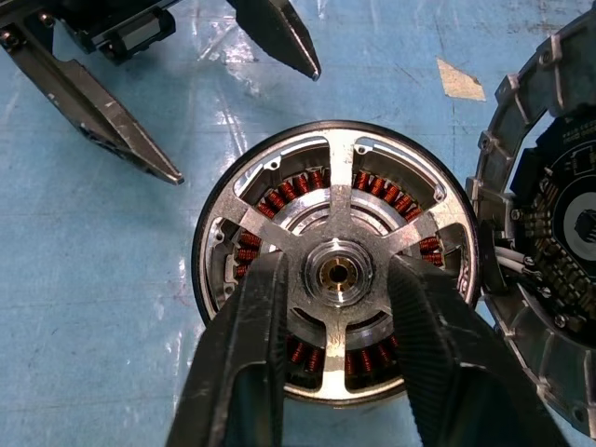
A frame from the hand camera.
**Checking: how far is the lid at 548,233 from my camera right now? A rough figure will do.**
0.11 m

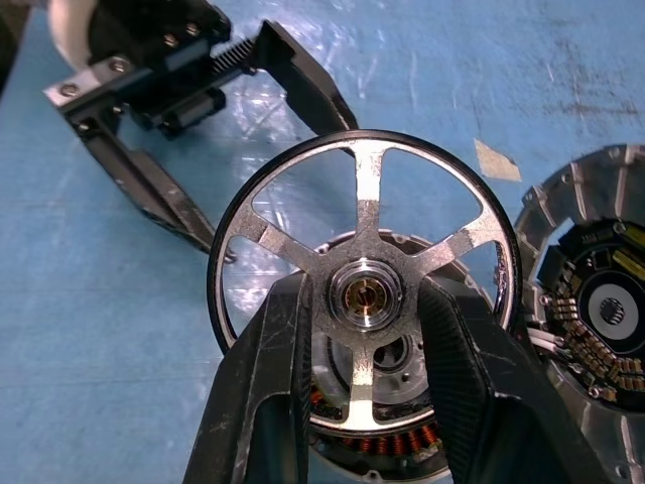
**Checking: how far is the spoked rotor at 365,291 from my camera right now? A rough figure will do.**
0.10 m

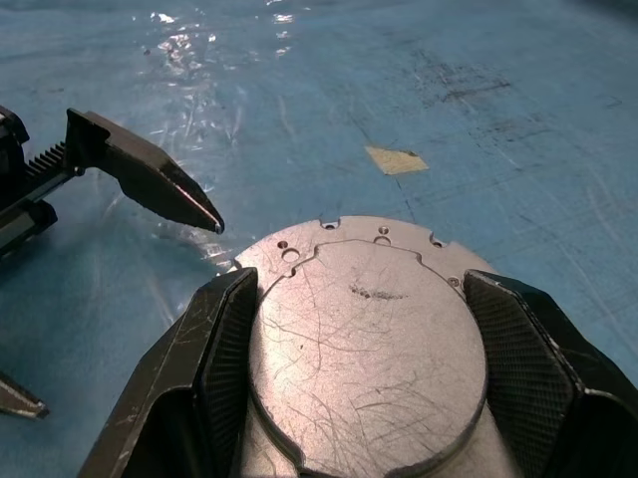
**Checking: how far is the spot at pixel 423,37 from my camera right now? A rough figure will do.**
0.31 m

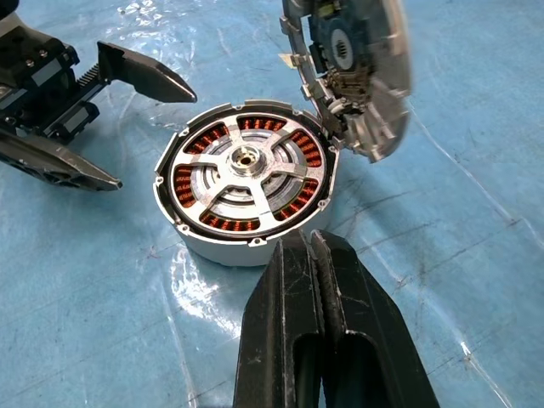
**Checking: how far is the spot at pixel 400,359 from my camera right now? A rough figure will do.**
0.06 m

